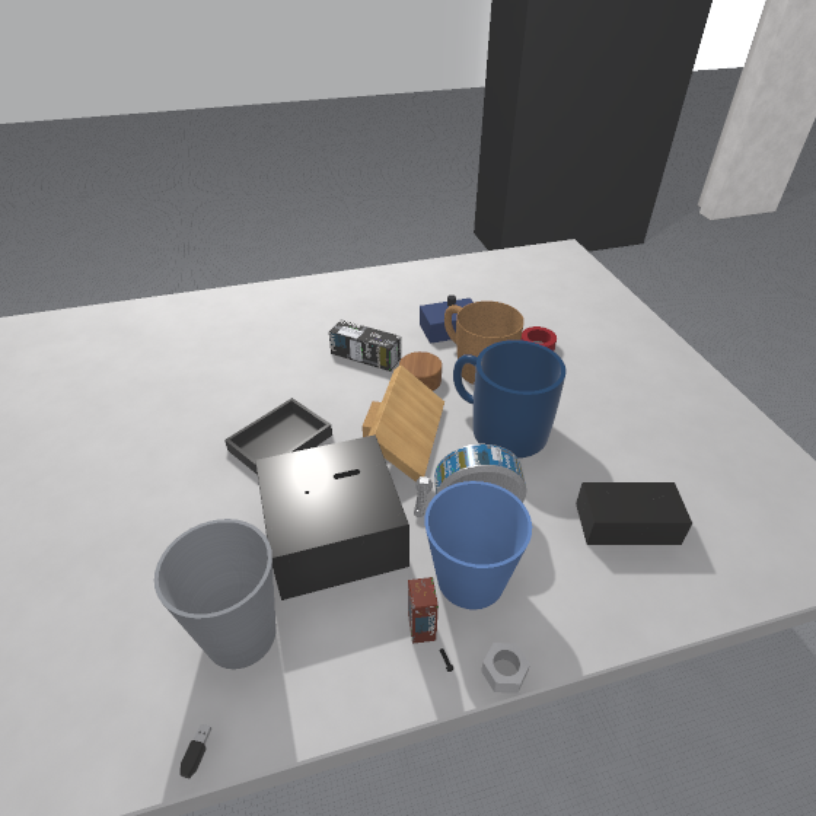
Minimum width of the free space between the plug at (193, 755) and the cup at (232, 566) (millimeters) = 44
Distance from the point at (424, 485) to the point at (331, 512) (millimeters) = 123
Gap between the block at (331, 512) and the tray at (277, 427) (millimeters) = 28
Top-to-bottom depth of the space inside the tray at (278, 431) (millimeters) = 13
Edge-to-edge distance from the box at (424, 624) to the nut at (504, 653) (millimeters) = 44
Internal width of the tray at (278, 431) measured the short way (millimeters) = 61
